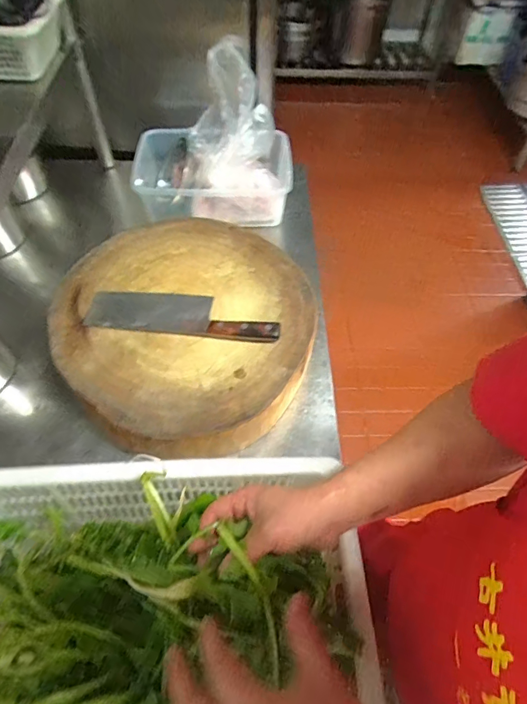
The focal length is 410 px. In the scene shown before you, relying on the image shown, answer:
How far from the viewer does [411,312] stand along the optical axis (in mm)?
1781

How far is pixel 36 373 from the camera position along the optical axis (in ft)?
2.67

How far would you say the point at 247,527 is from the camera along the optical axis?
15.99 inches

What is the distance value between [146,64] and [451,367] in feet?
5.26

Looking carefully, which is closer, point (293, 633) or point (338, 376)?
point (293, 633)

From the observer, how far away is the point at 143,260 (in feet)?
2.52

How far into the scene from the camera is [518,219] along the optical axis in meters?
2.30

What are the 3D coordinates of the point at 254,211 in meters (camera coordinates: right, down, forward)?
(-0.020, -0.318, 0.943)

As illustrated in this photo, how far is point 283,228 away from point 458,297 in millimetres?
1281

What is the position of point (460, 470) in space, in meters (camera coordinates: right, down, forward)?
(0.193, 0.116, 0.406)

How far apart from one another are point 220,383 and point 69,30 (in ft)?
2.81

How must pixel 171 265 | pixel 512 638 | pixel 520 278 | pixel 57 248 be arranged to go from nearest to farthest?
pixel 512 638
pixel 171 265
pixel 57 248
pixel 520 278

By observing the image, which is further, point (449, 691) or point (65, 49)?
point (65, 49)

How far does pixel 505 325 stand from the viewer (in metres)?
1.84

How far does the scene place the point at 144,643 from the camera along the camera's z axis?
0.39 m

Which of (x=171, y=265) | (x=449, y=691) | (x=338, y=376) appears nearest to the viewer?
(x=449, y=691)

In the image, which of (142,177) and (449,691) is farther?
(142,177)

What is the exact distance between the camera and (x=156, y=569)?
41.3cm

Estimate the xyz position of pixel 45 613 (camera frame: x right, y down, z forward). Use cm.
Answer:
(-21.0, 25.2, 40.0)

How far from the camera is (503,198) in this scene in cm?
236.4

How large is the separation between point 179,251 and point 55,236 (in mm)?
582

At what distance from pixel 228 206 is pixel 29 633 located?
0.82m

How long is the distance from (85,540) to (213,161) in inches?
29.84
